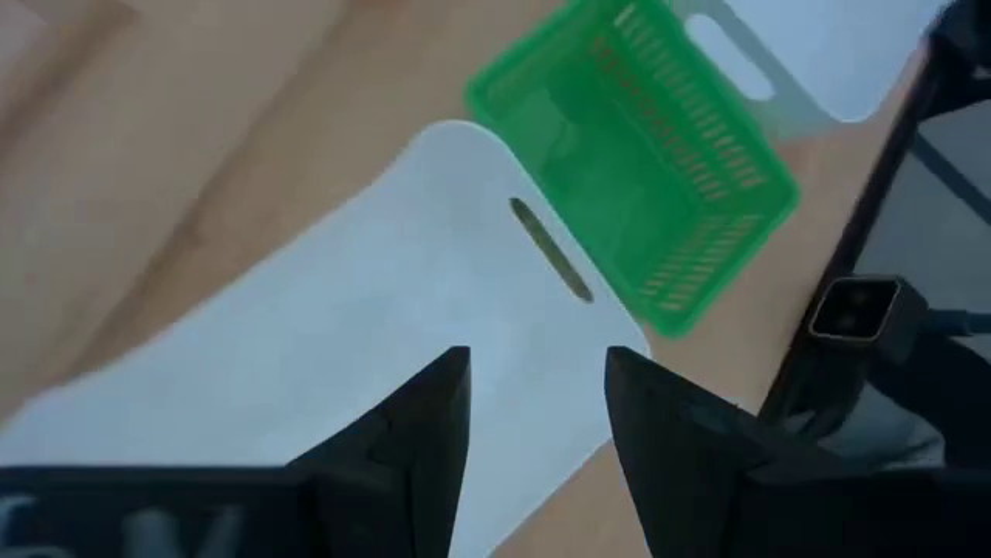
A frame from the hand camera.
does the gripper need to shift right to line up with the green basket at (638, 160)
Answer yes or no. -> Yes.
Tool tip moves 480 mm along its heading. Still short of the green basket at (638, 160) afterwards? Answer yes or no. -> No.
